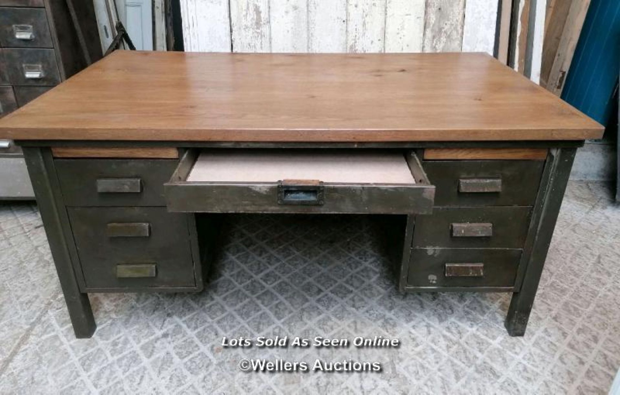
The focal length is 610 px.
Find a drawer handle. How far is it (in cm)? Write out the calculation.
Location: (301, 192)
Edges: (278, 191), (324, 193)
Span in the image = √((324 - 278)² + (193 - 191)²) = 46 px
Physical span ≈ 11.7 cm
Depth = focal length · physical span / span in the image = 610 · 11.7 / 46 = 155.2 cm
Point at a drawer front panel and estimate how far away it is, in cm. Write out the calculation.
Location: (132, 247)
Edges: (74, 236), (192, 260)
Span in the image = √((192 - 74)² + (260 - 236)²) = 120 px
Physical span ≈ 36.1 cm
Depth = focal length · physical span / span in the image = 610 · 36.1 / 120 = 183.5 cm
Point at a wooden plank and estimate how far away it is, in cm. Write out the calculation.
Location: (115, 151)
Edges: (51, 151), (178, 153)
Span in the image = √((178 - 51)² + (153 - 151)²) = 127 px
Physical span ≈ 35.2 cm
Depth = focal length · physical span / span in the image = 610 · 35.2 / 127 = 169.1 cm
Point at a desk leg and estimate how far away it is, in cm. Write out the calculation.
Location: (58, 238)
Edges: (34, 148), (86, 336)
Span in the image = √((86 - 34)² + (336 - 148)²) = 195 px
Physical span ≈ 57.1 cm
Depth = focal length · physical span / span in the image = 610 · 57.1 / 195 = 178.6 cm
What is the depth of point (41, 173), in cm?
170.7
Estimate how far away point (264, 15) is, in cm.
249.5
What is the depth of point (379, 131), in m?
1.616
